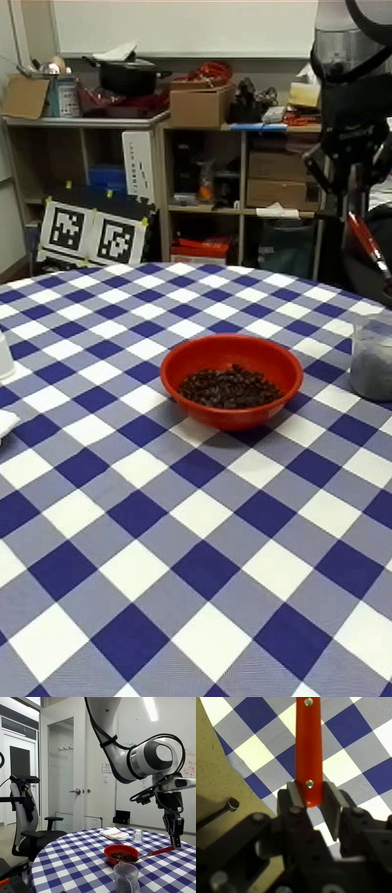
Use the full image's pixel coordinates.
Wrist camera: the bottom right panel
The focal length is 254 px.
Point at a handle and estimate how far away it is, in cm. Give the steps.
Position in the image: (308, 729)
Endpoints: (296, 737), (321, 737)
Size in pixels = 321 − 296 = 25 px
Physical size ≈ 1.6 cm
Depth = focal length × physical size ÷ size in pixels = 254 × 1.6 ÷ 25 = 16.3 cm
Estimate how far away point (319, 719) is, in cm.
16.6
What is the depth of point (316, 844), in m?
0.096
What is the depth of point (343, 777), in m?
0.353
